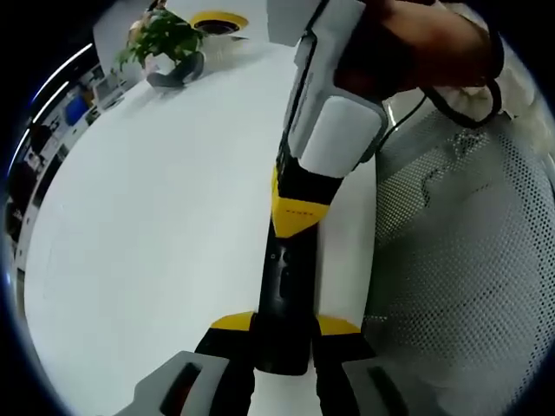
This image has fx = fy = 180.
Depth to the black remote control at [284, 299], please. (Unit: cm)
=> approximately 12.0 cm
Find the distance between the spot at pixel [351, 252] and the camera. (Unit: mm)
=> approximately 148 mm
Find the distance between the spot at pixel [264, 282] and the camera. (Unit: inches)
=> approximately 5.1 in
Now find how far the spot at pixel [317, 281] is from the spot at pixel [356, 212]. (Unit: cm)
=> approximately 7.4 cm
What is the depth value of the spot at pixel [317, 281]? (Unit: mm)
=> approximately 139 mm
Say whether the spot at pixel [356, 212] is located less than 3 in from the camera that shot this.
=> nope
